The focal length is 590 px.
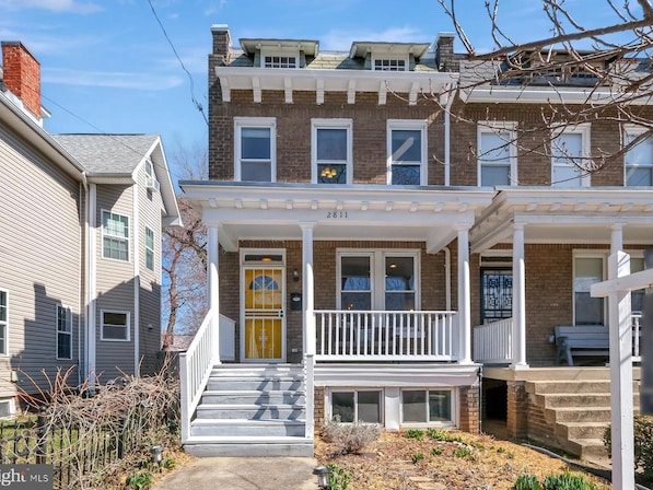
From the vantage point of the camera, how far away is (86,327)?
1430 centimetres

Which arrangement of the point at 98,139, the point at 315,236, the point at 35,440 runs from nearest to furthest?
the point at 35,440, the point at 315,236, the point at 98,139

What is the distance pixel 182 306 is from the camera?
33337 mm

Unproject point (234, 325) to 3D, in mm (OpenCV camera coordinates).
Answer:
(-1895, 1658, 12140)

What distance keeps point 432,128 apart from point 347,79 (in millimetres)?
2118

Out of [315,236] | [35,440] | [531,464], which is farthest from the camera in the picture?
[315,236]

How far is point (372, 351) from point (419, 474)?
3209mm

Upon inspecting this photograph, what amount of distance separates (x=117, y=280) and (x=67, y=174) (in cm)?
292

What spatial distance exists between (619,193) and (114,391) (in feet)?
29.0

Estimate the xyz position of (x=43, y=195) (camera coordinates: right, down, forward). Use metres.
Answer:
(-6.15, -1.08, 12.75)

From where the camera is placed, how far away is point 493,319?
12931 millimetres

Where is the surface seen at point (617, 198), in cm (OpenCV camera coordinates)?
(517, -83, 1049)

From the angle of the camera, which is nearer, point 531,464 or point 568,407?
point 531,464

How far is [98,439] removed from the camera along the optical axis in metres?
6.29

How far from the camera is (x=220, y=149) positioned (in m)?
12.3

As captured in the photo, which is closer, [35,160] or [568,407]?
[568,407]

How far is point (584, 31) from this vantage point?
3362 mm

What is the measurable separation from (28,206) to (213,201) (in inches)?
187

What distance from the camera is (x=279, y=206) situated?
10285mm

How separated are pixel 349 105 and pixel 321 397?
20.0ft

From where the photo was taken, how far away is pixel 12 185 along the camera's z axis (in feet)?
38.0

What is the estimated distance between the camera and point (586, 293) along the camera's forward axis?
502 inches

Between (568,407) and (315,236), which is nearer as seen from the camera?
(568,407)
